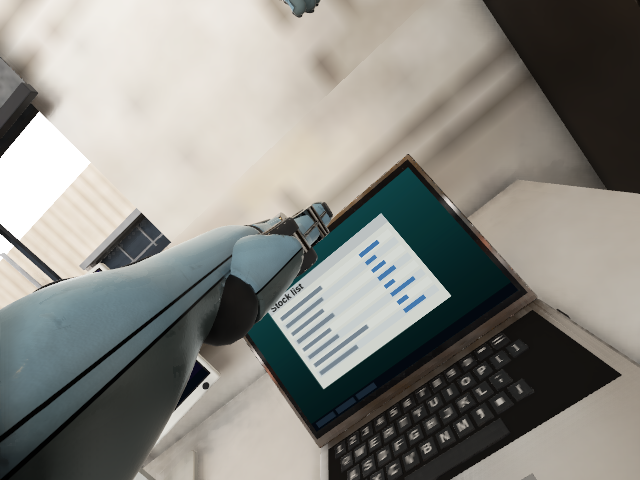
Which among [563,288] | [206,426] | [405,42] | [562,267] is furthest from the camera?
[206,426]

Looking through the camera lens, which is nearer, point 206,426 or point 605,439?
point 605,439

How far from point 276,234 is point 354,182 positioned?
1.824 ft

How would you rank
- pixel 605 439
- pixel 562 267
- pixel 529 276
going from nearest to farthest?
pixel 605 439
pixel 562 267
pixel 529 276

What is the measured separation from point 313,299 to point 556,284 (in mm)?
293

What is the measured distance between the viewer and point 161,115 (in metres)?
0.645

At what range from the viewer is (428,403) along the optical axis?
348 millimetres

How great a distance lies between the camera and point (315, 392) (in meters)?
0.416

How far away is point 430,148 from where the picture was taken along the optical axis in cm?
65.0

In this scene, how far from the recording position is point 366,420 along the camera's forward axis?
39.5cm

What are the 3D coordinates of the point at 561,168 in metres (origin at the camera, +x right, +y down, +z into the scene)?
(0.498, -0.148, 0.654)

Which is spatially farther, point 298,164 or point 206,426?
point 206,426

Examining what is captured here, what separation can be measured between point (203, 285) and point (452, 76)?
68.5 cm

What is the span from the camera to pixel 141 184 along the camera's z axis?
26.82 inches

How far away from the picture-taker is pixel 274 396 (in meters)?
0.652

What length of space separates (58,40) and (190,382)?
0.710m

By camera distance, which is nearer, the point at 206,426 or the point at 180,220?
the point at 180,220

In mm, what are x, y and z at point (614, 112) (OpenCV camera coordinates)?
(476, -206, 512)

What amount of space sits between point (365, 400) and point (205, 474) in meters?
0.418

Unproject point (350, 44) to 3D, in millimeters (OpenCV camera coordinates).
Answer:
(58, -373, 605)

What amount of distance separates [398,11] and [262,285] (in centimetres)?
67.1

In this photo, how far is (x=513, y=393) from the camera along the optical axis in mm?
291

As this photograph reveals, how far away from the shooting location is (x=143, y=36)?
0.610 m
